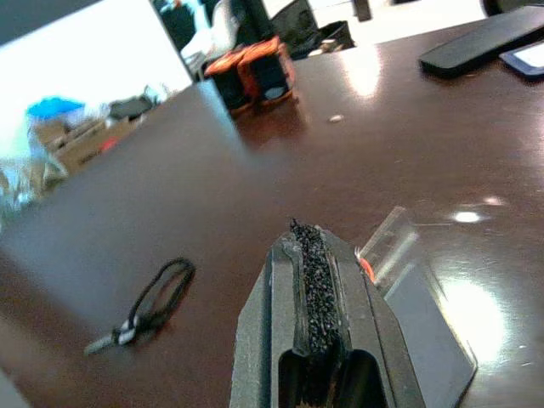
| foreground pick, the surface at (363,297) vs the surface at (123,252) | surface at (363,297) |
| the surface at (460,162) z-depth (m) | 0.29 |
| the surface at (396,351) distance to camera (m) | 0.07 |
